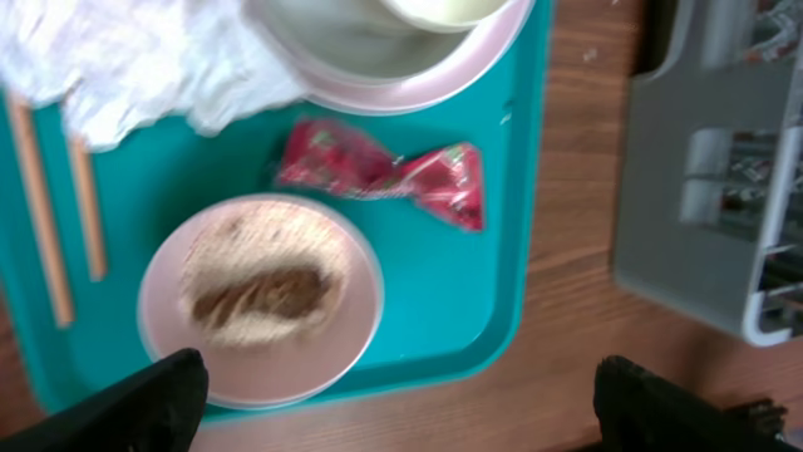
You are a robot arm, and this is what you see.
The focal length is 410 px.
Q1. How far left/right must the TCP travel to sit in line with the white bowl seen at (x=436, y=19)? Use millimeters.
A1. right 14 millimetres

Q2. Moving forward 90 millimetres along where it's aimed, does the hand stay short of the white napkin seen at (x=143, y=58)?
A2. yes

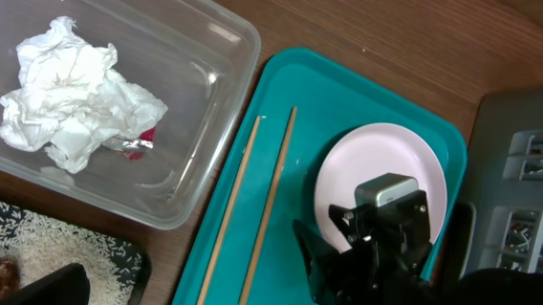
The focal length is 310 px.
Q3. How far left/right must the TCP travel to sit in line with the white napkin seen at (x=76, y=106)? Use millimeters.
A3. left 142 millimetres

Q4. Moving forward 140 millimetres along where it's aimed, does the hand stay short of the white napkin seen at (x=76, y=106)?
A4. yes

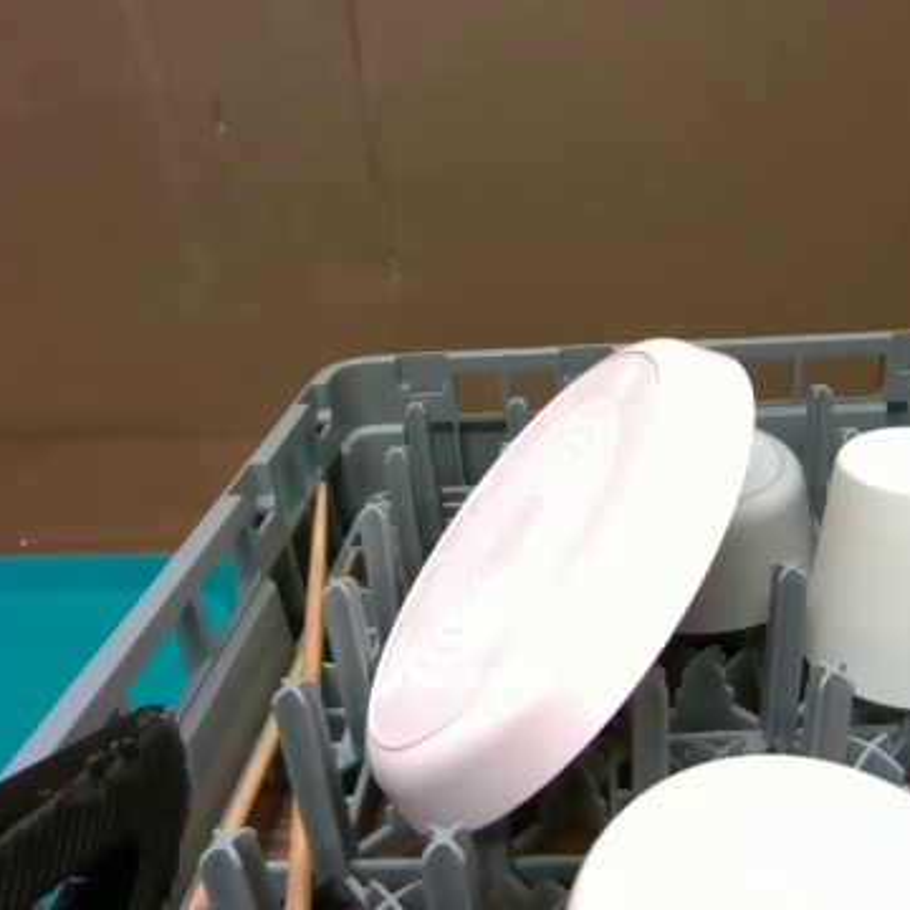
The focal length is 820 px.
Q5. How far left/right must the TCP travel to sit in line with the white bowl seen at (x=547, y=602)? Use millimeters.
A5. left 8 millimetres

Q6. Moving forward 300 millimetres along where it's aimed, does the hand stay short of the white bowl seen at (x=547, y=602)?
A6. no

